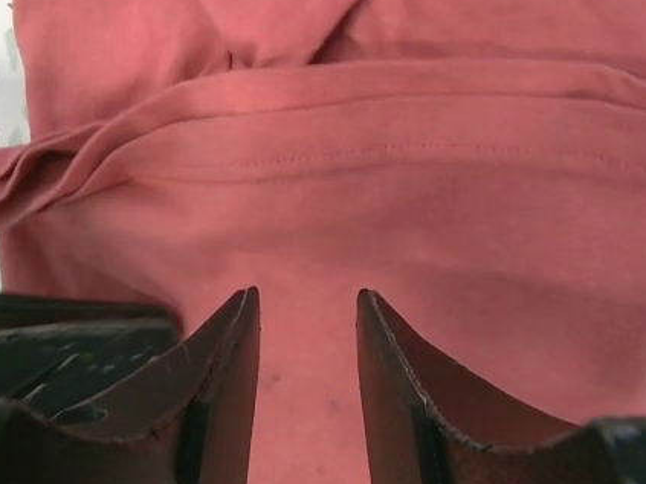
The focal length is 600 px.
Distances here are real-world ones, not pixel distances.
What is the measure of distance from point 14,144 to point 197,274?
129 mm

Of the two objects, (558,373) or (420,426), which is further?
(558,373)

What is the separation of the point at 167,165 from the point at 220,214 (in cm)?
2.4

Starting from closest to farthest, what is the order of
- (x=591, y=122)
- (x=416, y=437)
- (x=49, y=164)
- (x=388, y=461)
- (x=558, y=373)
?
1. (x=416, y=437)
2. (x=388, y=461)
3. (x=591, y=122)
4. (x=558, y=373)
5. (x=49, y=164)

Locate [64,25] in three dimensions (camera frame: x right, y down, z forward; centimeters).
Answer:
(-10.0, -8.4, 22.8)

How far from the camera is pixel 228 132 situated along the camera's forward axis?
0.585 ft

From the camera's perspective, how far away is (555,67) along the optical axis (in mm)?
149

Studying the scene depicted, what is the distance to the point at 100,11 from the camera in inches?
8.68

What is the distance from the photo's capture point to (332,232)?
185mm

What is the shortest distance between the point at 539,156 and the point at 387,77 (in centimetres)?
4.5

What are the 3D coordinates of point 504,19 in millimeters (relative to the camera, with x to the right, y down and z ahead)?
(48, -59, 158)

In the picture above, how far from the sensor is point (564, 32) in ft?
0.502

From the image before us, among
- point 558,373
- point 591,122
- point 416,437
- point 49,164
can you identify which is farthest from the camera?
point 49,164

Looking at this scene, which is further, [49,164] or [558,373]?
[49,164]

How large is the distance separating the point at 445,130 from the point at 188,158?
0.259ft

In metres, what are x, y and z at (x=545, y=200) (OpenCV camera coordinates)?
(0.059, -0.011, 0.159)

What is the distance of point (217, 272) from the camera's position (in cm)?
20.6

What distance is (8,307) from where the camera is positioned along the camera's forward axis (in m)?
0.189

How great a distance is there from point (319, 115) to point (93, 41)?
10.9cm

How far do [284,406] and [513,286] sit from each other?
0.299 feet

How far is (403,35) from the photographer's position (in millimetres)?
169

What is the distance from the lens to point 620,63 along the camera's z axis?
0.149m

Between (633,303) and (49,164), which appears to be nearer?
(633,303)
